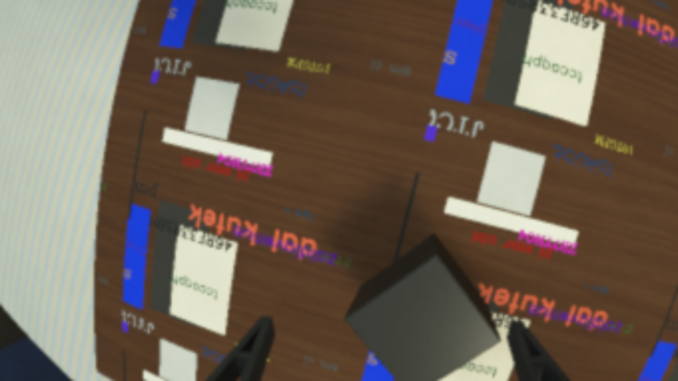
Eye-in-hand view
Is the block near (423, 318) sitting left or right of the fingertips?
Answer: Right
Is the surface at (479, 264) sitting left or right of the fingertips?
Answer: Right
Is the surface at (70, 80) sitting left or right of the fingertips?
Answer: Left
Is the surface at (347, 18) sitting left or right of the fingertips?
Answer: Left
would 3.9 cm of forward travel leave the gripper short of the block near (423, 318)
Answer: Yes
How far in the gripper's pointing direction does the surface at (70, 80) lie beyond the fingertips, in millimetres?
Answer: Approx. 183 mm
